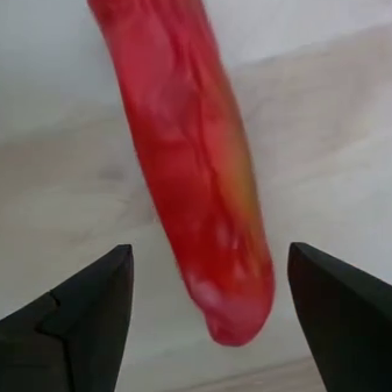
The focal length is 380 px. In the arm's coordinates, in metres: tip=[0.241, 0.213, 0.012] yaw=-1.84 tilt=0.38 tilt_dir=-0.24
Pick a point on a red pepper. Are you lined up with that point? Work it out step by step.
Red pepper: at (190, 157)
Going straight down, the gripper lands at: (210, 261)
Gap right in the image ≈ -0.006 m
Gap up in the image ≈ 0.029 m
Image right, in the arm's axes = (cos(yaw), sin(yaw)) = (cos(-1.84), sin(-1.84)) = (-0.266, -0.964)
Image up, in the arm's axes = (-sin(yaw), cos(yaw)) = (0.964, -0.266)
Move = gap right × image right + gap up × image up = -0.006 × (-0.266, -0.964) + 0.029 × (0.964, -0.266) = (0.030, -0.002) m
New position = tip + move = (0.241, 0.213) + (0.030, -0.002) = (0.271, 0.211) m
Distance to move = √(0.030² + (-0.002)²) = 0.030 m
Lined up (within 0.02 m)? 0.030 ≥ 0.02, so no
